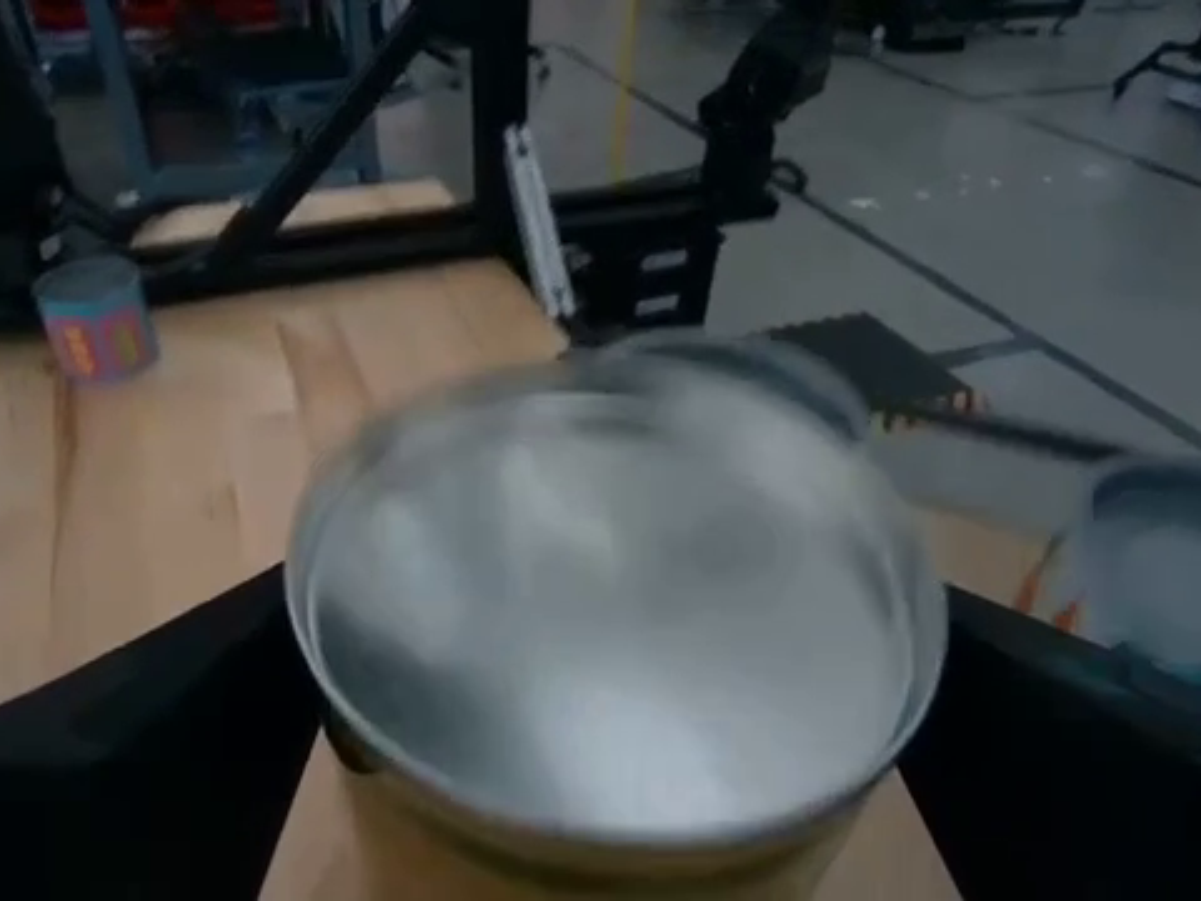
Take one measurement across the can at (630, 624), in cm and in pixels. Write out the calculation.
Real size ≈ 7.0 cm
Opposite edges: (293, 624), (944, 624)
Size in pixels = 944 - 293 = 651 px
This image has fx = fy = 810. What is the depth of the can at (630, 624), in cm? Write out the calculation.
Depth = focal length * real size / size in pixels = 810 * 7.0 / 651 = 8.7 cm
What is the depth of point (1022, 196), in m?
3.147
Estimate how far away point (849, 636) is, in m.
0.086
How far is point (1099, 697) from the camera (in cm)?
6.7
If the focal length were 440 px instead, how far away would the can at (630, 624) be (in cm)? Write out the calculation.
Depth = focal length * real size / size in pixels = 440 * 7.0 / 651 = 4.7 cm
